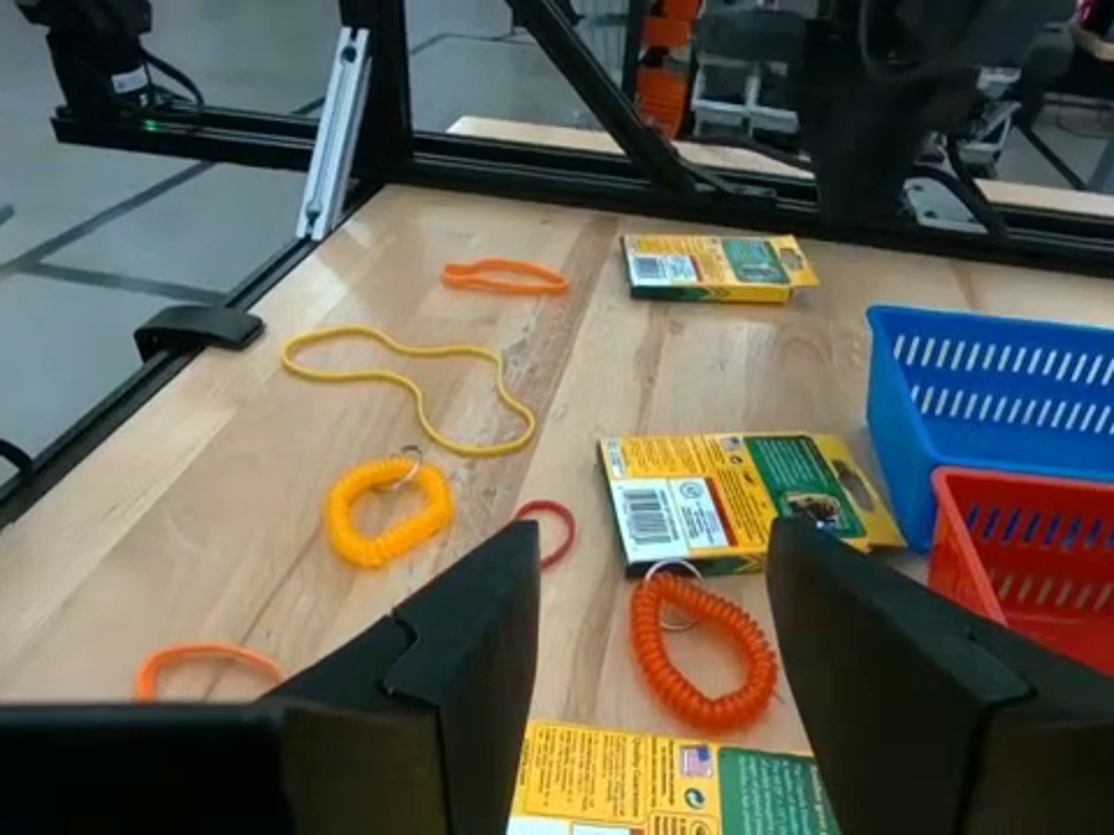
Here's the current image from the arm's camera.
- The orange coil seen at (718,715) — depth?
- 23.6 centimeters
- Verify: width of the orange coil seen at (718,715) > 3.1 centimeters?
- yes
